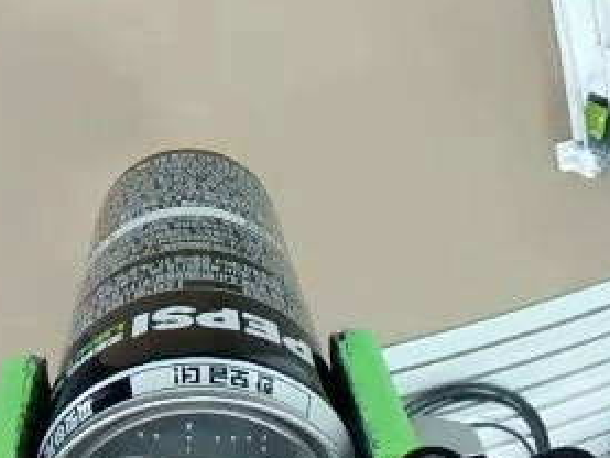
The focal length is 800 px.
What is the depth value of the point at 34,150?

51.0 cm

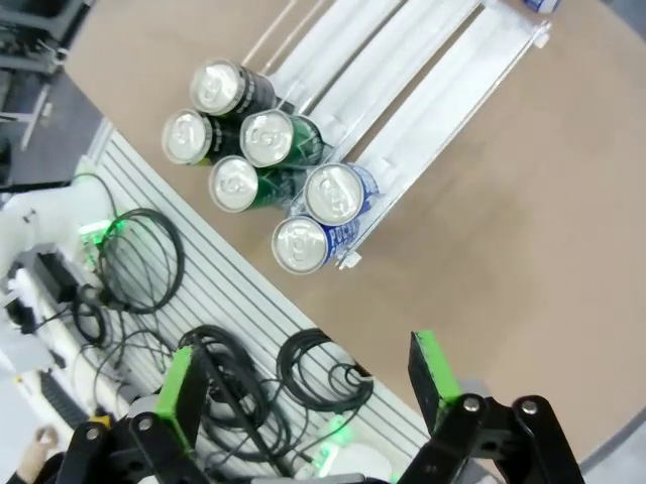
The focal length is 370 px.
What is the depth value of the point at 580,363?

38.8 cm

